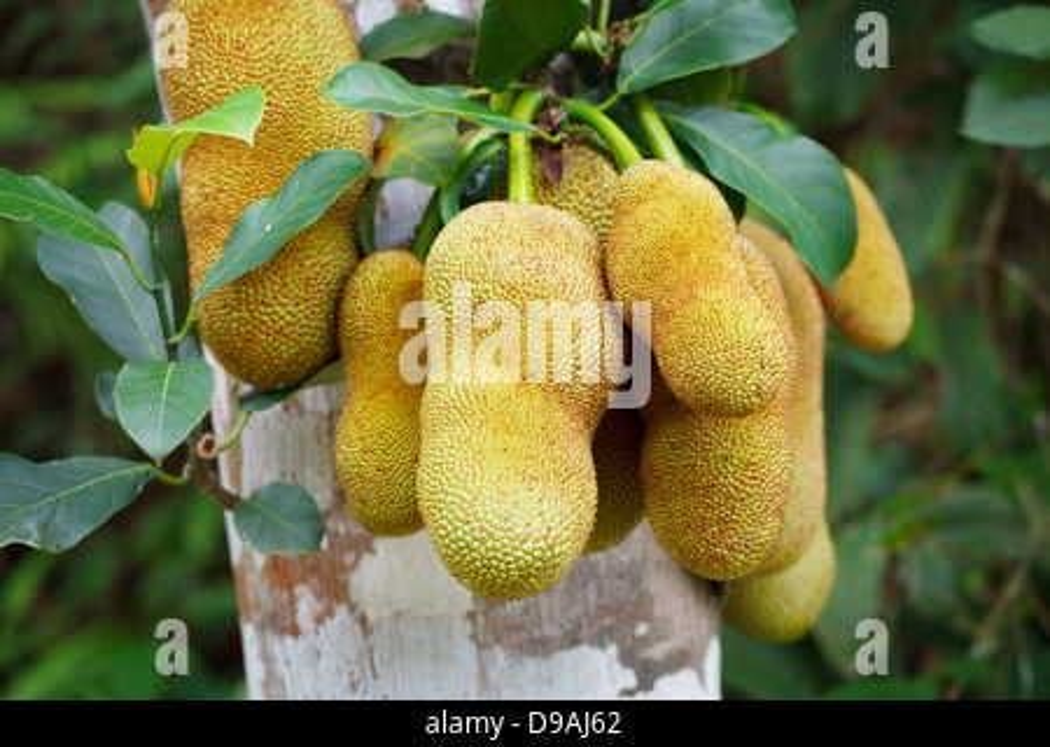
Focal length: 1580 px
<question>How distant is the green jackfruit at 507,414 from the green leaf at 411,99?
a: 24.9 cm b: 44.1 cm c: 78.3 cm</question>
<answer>a</answer>
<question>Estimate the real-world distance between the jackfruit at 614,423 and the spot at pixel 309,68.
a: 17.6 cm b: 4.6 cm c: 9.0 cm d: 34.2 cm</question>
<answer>d</answer>
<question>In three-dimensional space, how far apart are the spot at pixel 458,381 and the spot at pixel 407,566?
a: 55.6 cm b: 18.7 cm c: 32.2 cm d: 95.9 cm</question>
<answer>c</answer>
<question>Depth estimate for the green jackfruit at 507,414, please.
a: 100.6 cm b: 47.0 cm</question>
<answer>a</answer>
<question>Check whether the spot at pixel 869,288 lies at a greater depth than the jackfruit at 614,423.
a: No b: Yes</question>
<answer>b</answer>
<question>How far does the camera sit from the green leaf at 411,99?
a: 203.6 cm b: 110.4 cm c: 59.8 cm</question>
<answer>b</answer>
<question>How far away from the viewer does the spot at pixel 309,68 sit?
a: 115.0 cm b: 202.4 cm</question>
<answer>a</answer>
